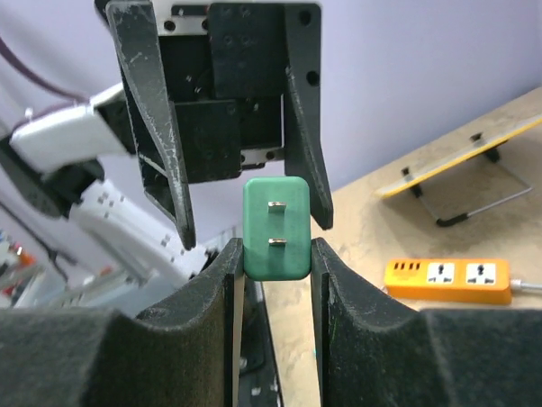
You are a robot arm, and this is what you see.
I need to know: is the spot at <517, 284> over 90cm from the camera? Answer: nope
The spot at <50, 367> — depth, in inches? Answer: The spot at <50, 367> sits about 1.2in away.
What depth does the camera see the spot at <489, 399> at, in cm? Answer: Somewhere near 2.9cm.
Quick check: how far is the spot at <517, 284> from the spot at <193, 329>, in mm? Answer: roughly 500mm
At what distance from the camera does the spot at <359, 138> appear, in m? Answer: Looks like 0.782m.
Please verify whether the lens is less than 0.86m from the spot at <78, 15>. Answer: yep
